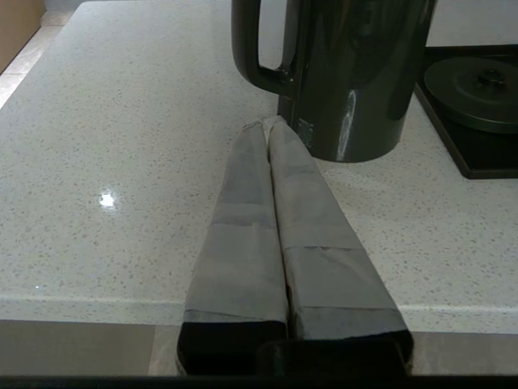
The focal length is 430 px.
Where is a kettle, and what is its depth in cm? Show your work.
Position in the image: (357, 37)
Edge pixels: (231, 41), (426, 41)
Size in the image = 426 − 231 = 195 px
Physical size ≈ 17.2 cm
Depth = focal length × physical size ÷ size in the image = 430 × 17.2 ÷ 195 = 37.9 cm
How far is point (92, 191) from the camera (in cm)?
44.2
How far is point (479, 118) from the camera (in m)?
0.47
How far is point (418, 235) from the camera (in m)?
0.38
